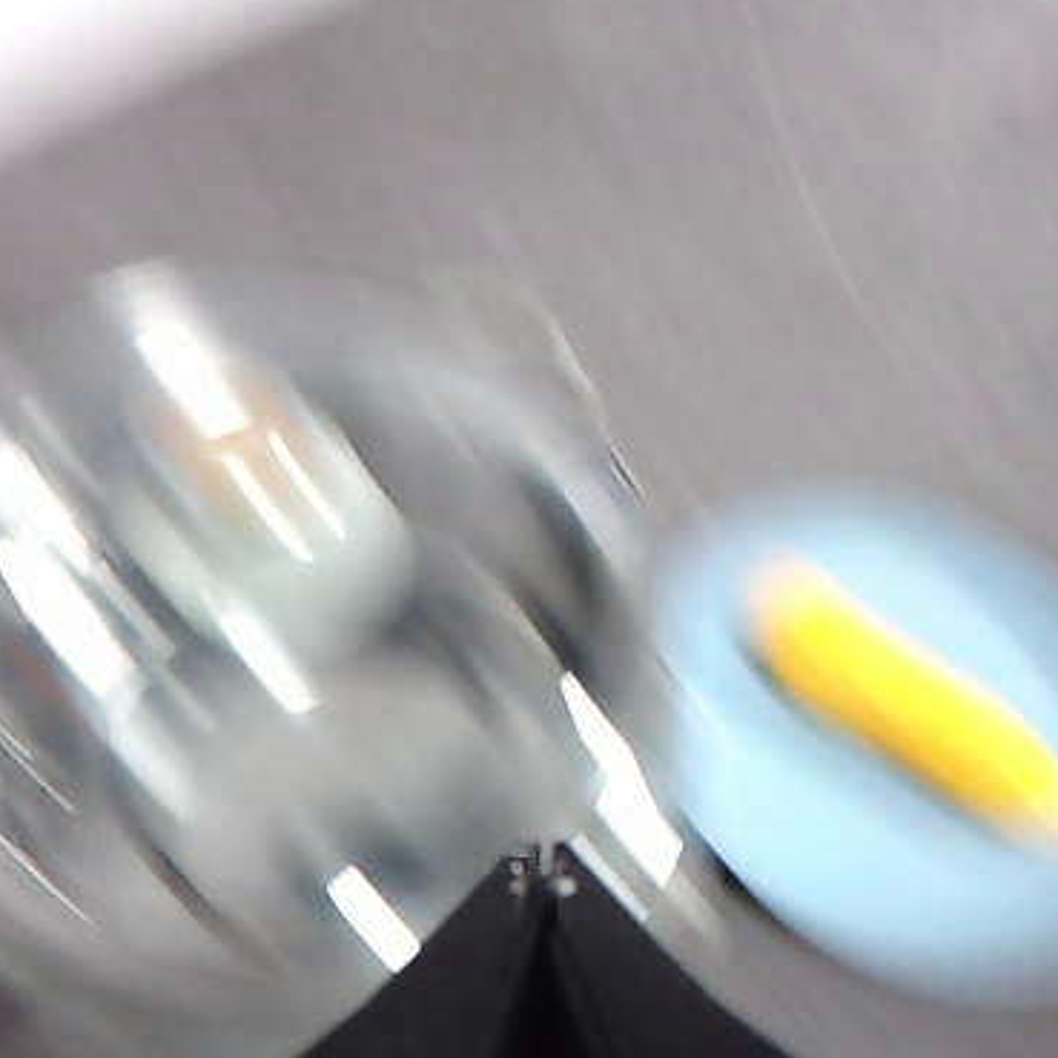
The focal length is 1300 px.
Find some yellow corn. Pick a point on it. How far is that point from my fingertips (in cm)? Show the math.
Where the fingertips would meet: at (540, 886), depth: about 13.3 cm
Yellow corn: at (858, 672), depth: about 50.7 cm
Forward = object depth - fingertip depth = 50.7 - 13.3 = 37.4 cm
Right of the fingertips: about 12.4 cm
Down from the fingertips: about -0.8 cm
Straight-line distance = sqrt(forward^2 + right^2 + down^2) = sqrt(37.4^2 + 12.4^2 + (-0.8)^2) = 39.4 cm
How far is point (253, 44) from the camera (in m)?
0.824
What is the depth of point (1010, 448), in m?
0.626
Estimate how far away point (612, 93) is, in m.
0.801
